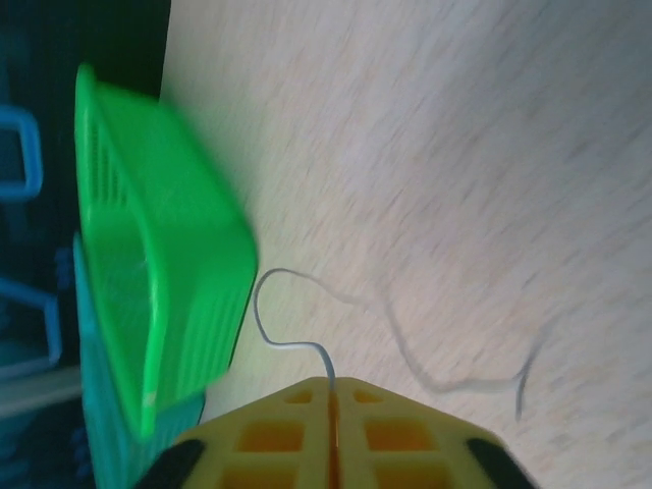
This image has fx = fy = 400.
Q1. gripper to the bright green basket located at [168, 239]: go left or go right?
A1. My answer: left.

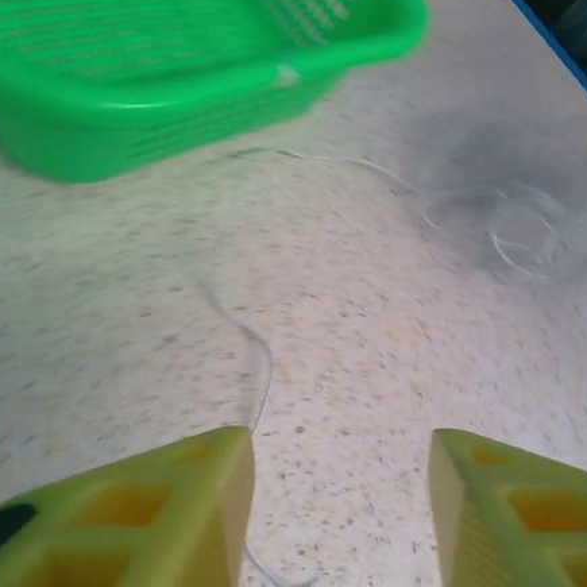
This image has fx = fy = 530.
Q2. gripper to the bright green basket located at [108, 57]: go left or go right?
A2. My answer: left.

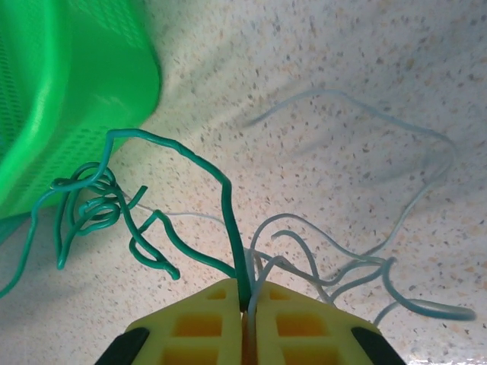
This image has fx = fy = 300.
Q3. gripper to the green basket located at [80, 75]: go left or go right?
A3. My answer: left.

